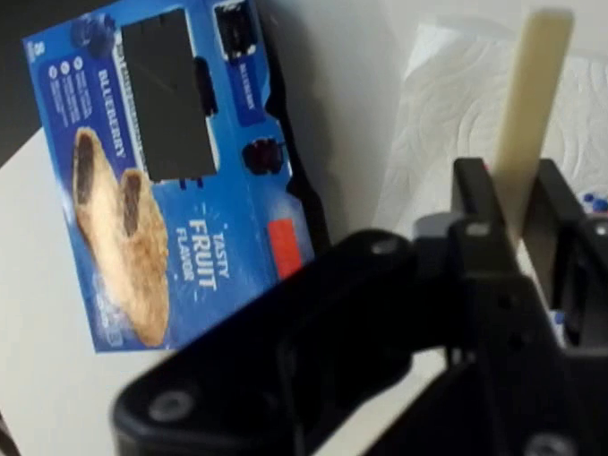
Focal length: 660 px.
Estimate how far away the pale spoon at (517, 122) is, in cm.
15.8
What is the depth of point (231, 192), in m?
0.332
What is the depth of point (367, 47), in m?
0.342
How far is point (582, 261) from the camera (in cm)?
12.4
